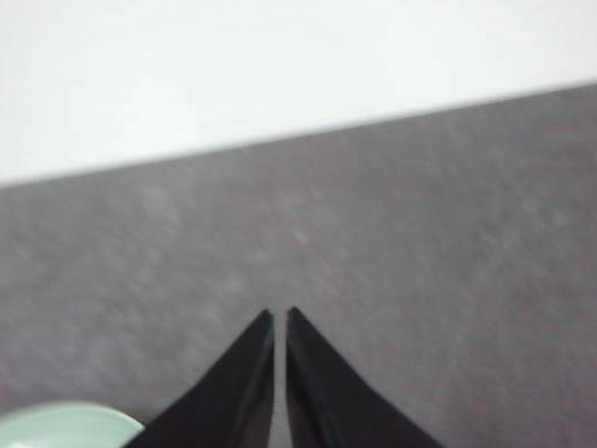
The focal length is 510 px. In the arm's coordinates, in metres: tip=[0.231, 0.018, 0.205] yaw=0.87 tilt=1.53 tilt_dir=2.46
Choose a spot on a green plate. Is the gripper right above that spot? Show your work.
Green plate: pixel (65, 432)
Spot straight below the gripper: below the picture
Error right in the picture ≈ -0.180 m
Error up in the picture ≈ 0.141 m
Picture right, in the arm's axes = (cos(yaw), sin(yaw)) = (cos(0.87), sin(0.87)) = (0.645, 0.764)
Picture up, in the arm's axes = (-sin(yaw), cos(yaw)) = (-0.764, 0.645)
Move = error right × picture right + error up × picture up = -0.180 × (0.645, 0.764) + 0.141 × (-0.764, 0.645) = (-0.224, -0.047) m
New position = tip + move = (0.231, 0.018) + (-0.224, -0.047) = (0.007, -0.029) m
Distance to move = √((-0.224)² + (-0.047)²) = 0.229 m
Lined up (within 0.02 m)? 0.229 ≥ 0.02, so no
